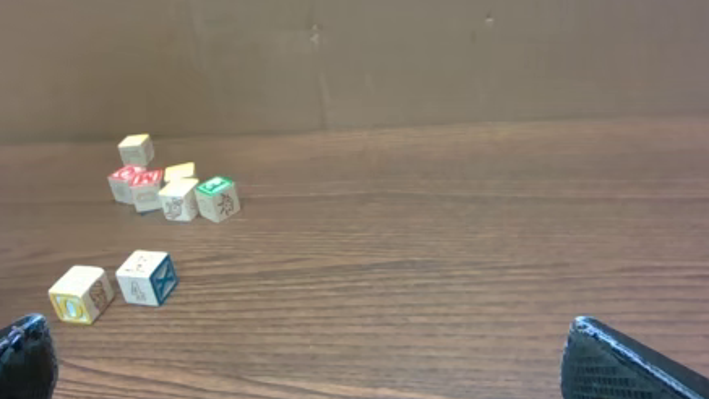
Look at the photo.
<question>Tell me whether the cube at (218, 192) is left or right of the end effector.</question>
<answer>Left, as far as I can tell.</answer>
<question>How far from the tips of my gripper is the block at (80, 292)? Roughly is fine.</question>
<answer>34 cm.</answer>
